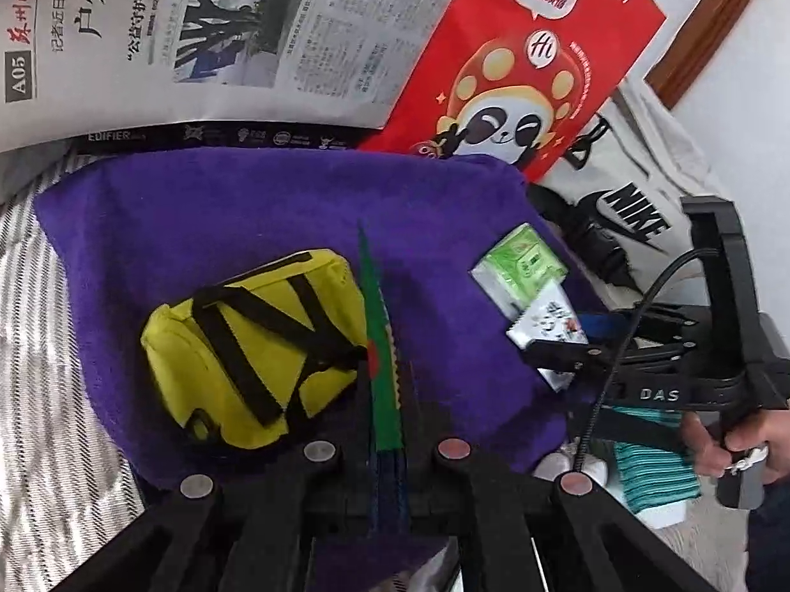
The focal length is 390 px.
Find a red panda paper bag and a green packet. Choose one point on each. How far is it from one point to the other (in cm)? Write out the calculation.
Red panda paper bag: at (548, 21), depth ≈ 24.0 cm
Green packet: at (513, 271), depth ≈ 26.0 cm
Gap across the image ≈ 20.0 cm
Depth gap = 26.0 - 24.0 = 2.0 cm
Straight-line distance = √(gap across the image² + depth gap²) = √(20.0² + 2.0²) = 20.1 cm
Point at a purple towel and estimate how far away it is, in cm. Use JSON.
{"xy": [148, 228], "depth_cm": 16.5}
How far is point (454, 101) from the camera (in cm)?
27.5
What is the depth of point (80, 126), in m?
0.121
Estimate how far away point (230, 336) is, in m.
0.140
